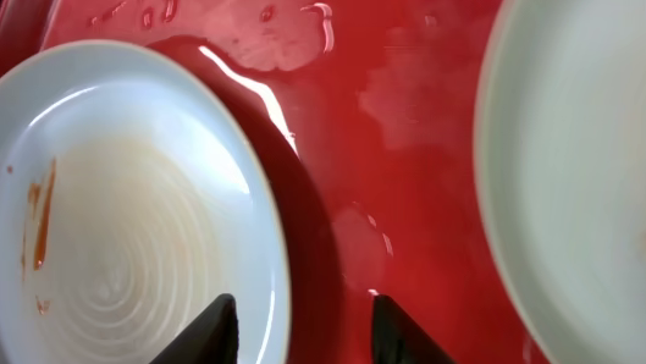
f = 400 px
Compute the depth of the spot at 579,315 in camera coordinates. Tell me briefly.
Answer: The z-distance from the camera to the spot at 579,315 is 11.9 cm.
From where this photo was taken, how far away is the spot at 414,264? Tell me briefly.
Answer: Measured from the camera, the spot at 414,264 is 13.3 cm away.
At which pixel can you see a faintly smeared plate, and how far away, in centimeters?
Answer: 613,156, 11.7 cm
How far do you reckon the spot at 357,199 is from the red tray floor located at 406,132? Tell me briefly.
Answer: Straight-line distance, the spot at 357,199 to the red tray floor located at 406,132: 2.8 cm.
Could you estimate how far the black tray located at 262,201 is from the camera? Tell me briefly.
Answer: I can't tell, because I don't see any black tray.
